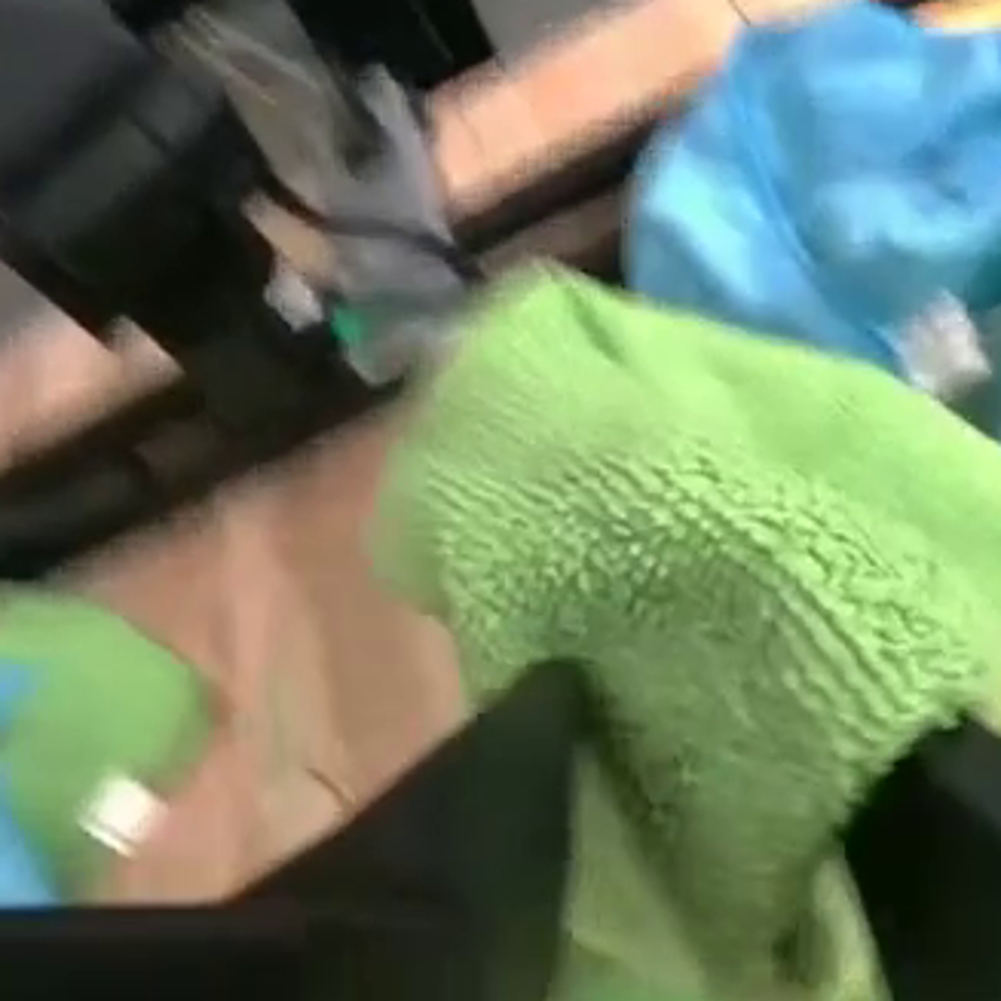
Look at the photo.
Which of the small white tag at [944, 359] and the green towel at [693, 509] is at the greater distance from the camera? I think the small white tag.
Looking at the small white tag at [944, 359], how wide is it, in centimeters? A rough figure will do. Something like 2 cm.
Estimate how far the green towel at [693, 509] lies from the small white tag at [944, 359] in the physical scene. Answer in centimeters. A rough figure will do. Roughly 18 cm.
